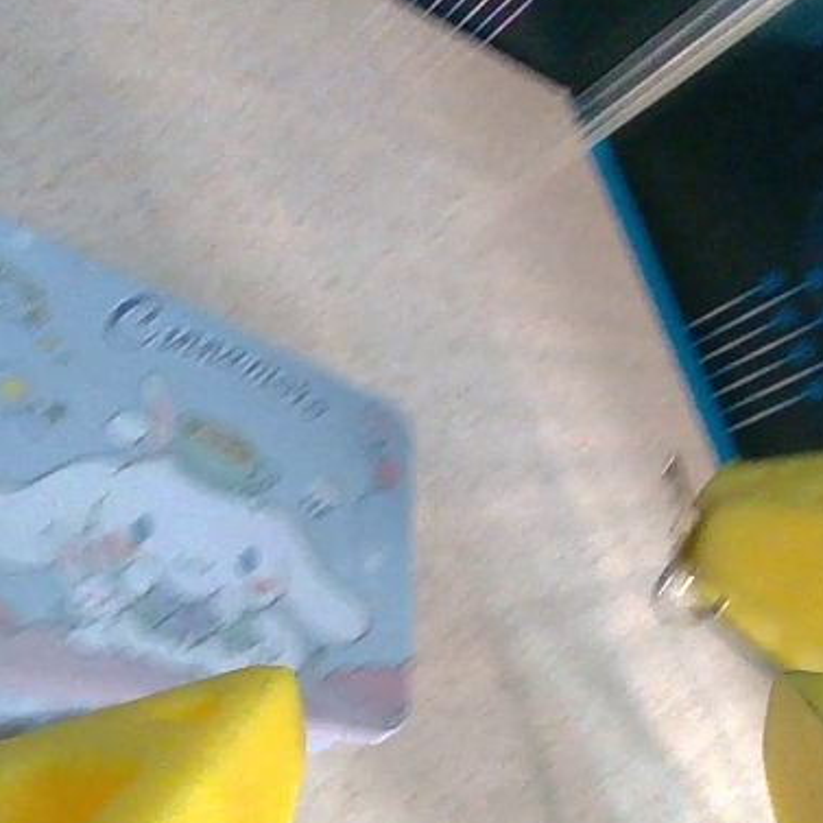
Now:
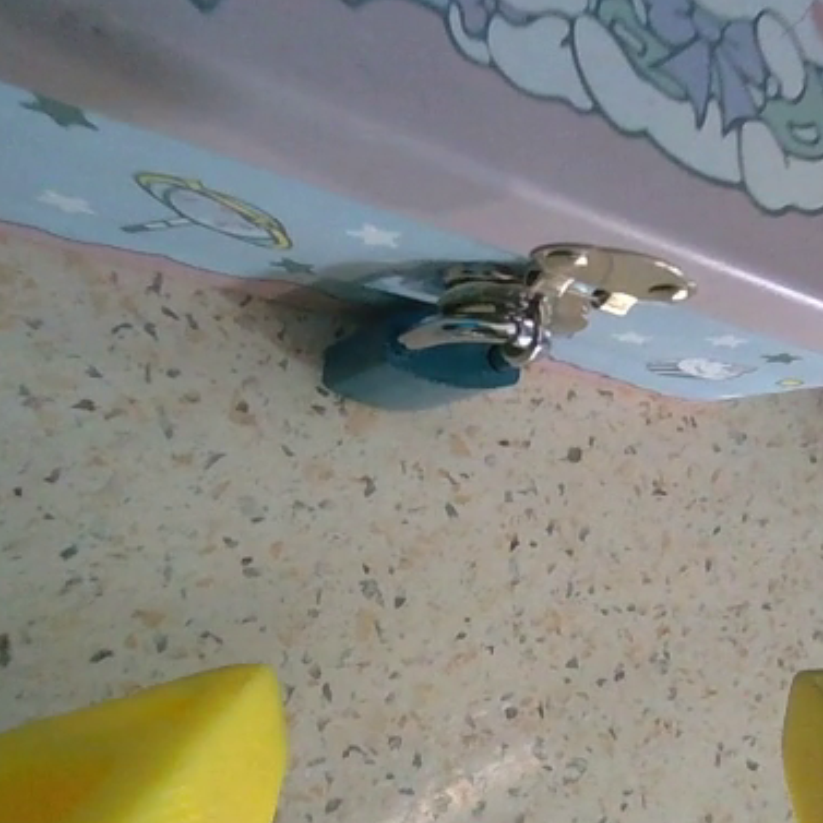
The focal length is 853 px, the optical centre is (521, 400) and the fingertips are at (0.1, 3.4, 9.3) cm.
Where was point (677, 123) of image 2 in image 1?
[162, 650]
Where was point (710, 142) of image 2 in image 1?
[183, 653]
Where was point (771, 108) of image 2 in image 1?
[220, 630]
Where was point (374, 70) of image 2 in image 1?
[20, 656]
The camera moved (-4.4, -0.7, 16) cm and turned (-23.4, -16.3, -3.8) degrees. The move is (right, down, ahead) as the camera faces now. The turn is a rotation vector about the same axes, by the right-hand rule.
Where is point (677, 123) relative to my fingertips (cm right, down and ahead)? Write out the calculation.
Same point in image 1: (162, 650)
Lens distortion: small
Without the rotation = (162, 650) rotated by (23.4, 16.3, 3.8) degrees = (429, 273)
Parallax in x = 429 - 677 = -248 px
Pixels from centre = 429 - 521 = -92 px
Depth = (focal length * move right - pixels from centre * move ahead) / parallax = (853 * (-4.4) - (-92) * 16) / (-248) = (-3753.2 - (-1472)) / (-248) = -2281.2 / (-248) = 9.2 cm
Right of the camera = (x - centre x) * depth / focal length = (677 - 521) * 9.2 / 853 = 1.7 cm
Down from the camera = (y - centre y) * depth / focal length = (123 - 400) * 9.2 / 853 = -3.0 cm
Offset = (right, down, depth) - fingertips = (1.7, -3.0, 9.2) - (0.1, 3.4, 9.3) = (1.6, -6.4, -0.1) cm
Would closing now pinch that exact spot? no
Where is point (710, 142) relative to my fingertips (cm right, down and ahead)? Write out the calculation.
Same point in image 1: (183, 653)
Lens distortion: small
Without the rotation = (183, 653) rotated by (23.4, 16.3, 3.8) degrees = (447, 277)
Parallax in x = 447 - 710 = -263 px
Pixels from centre = 447 - 521 = -74 px
Depth = (focal length * move right - pixels from centre * move ahead) / parallax = (853 * (-4.4) - (-74) * 16) / (-263) = (-3753.2 - (-1184)) / (-263) = -2569.2 / (-263) = 9.8 cm
Right of the camera = (x - centre x) * depth / focal length = (710 - 521) * 9.8 / 853 = 2.2 cm
Down from the camera = (y - centre y) * depth / focal length = (142 - 400) * 9.8 / 853 = -3.0 cm
Offset = (right, down, depth) - fingertips = (2.2, -3.0, 9.8) - (0.1, 3.4, 9.3) = (2.1, -6.4, 0.5) cm
Would closing now pinch that exact spot? no
